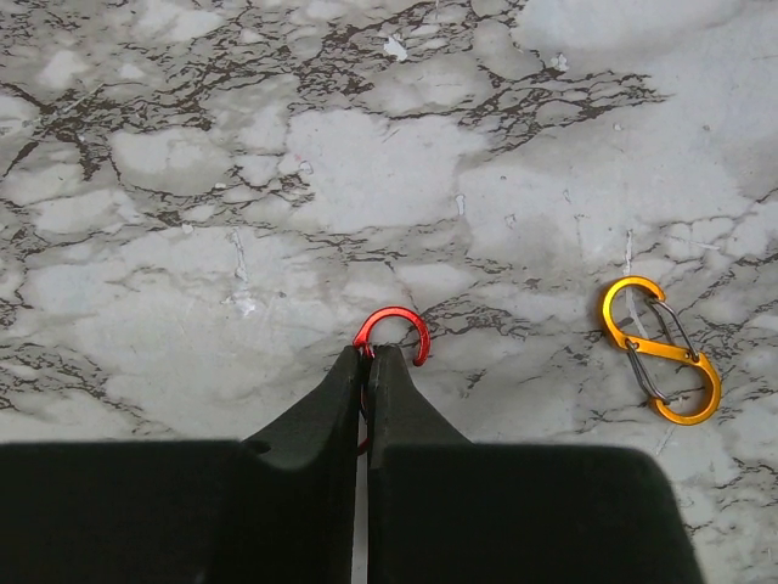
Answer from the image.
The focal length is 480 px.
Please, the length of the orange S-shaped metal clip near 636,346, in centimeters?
End to end, the orange S-shaped metal clip near 636,346 spans about 5.1 centimeters.

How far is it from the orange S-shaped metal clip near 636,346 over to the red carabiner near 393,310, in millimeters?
From the orange S-shaped metal clip near 636,346 to the red carabiner near 393,310 it is 77 millimeters.

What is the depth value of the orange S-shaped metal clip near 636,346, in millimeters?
From the viewpoint of this photo, the orange S-shaped metal clip near 636,346 is 148 millimeters away.

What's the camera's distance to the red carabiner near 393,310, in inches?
The red carabiner near 393,310 lies at roughly 6.0 inches from the camera.

